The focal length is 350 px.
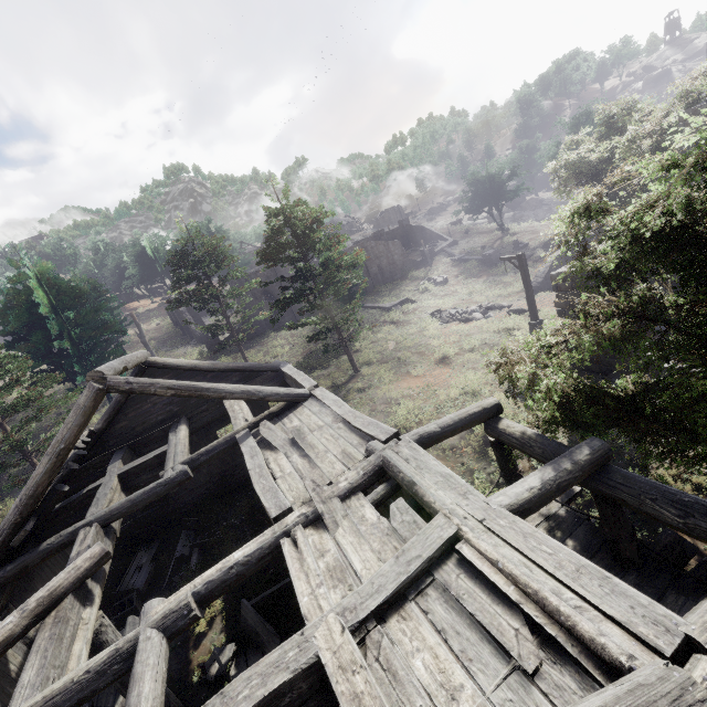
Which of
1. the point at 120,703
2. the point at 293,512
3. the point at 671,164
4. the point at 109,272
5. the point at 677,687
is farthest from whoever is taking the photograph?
the point at 109,272

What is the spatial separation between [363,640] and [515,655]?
1.62m

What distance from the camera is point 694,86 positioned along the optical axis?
1783 cm

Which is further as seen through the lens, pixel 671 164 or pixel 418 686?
pixel 671 164

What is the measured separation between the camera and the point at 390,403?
16875 mm

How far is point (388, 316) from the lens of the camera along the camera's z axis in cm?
3055

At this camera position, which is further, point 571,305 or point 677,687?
point 571,305

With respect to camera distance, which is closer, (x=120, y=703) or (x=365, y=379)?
(x=120, y=703)

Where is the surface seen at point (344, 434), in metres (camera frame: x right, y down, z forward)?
(-0.21, 1.86, 8.08)

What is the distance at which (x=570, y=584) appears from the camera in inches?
143

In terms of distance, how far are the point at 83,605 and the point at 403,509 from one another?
640cm

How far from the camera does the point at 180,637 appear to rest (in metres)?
9.83

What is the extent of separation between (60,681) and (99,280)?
88.0 meters

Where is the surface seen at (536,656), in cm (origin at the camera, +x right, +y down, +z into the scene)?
(172, 286, 333)

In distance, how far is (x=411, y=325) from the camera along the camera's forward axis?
91.1ft

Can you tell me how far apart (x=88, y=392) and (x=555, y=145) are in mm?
50051

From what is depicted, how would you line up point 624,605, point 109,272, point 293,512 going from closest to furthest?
1. point 624,605
2. point 293,512
3. point 109,272

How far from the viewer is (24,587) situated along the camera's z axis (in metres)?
9.03

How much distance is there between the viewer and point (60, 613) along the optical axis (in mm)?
6125

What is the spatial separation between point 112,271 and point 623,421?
8887cm

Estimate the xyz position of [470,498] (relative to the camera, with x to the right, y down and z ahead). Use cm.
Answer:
(167, 208, 506)

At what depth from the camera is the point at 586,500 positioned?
32.8 ft

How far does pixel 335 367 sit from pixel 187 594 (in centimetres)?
1839
